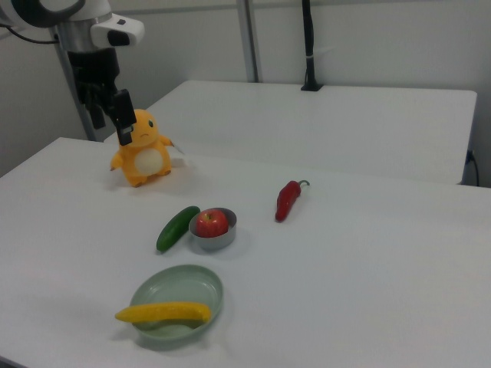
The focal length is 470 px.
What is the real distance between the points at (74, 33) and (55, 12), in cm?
8.1
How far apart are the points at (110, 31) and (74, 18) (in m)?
0.053
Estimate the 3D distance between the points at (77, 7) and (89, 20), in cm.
3.8
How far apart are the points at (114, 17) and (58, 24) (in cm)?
8.6
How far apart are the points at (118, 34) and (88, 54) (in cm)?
7.3
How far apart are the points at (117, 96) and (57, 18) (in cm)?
15.3
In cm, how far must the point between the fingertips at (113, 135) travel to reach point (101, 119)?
4.7
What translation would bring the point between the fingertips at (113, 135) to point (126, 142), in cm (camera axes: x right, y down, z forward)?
3.4, 1.8, -3.9
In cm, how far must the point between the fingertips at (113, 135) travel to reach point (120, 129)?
5.9
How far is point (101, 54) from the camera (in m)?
0.741
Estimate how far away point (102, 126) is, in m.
0.881
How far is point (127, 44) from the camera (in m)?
0.725
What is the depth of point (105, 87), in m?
0.766
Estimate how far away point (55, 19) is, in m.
0.634
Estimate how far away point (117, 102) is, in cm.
75.5
